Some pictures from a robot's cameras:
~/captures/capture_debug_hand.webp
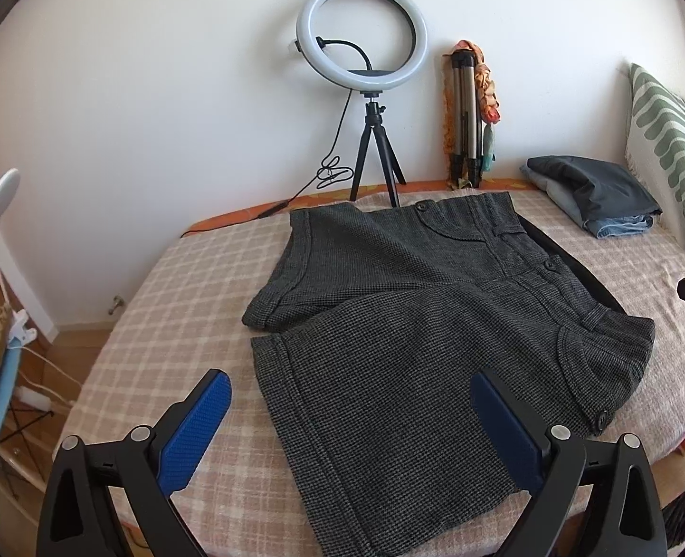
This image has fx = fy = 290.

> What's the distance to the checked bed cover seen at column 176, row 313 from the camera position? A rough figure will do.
Its depth is about 15 in.
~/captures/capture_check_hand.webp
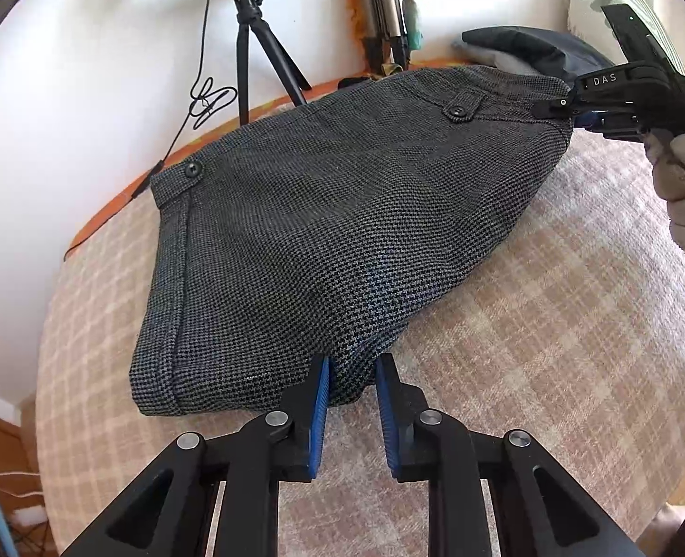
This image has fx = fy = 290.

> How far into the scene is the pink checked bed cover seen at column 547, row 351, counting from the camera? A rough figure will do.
Its depth is about 5 in.
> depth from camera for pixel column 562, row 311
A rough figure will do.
6 in from the camera.
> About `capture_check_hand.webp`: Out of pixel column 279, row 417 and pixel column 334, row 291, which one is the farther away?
Pixel column 334, row 291 is further.
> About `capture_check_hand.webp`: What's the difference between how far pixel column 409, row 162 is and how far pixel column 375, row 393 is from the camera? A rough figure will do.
2 in more distance.
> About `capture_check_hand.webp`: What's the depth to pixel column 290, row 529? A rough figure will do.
Its depth is about 4 in.
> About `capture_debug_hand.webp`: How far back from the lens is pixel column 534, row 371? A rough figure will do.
8 in, roughly.
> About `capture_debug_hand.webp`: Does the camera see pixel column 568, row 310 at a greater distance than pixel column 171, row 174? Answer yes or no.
No.
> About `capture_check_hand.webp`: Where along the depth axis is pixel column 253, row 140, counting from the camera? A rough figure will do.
Its depth is about 10 in.
